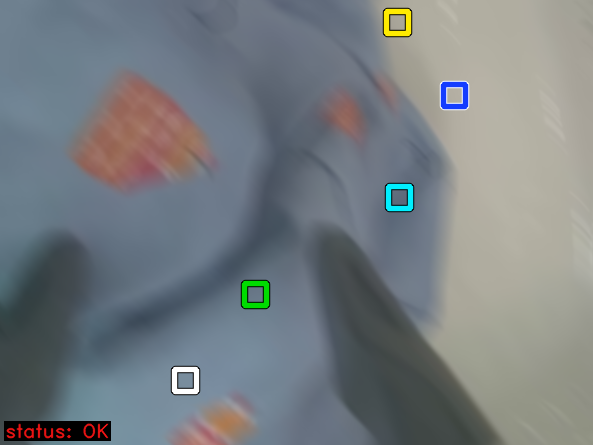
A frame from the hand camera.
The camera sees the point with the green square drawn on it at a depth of twelve centimetres.
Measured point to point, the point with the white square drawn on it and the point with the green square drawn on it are two centimetres apart.
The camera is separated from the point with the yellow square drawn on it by eighteen centimetres.
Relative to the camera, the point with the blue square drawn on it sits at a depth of nineteen centimetres.
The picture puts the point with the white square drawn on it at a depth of twelve centimetres.
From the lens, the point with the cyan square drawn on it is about eighteen centimetres away.
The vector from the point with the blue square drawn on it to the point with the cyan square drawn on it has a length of four centimetres.
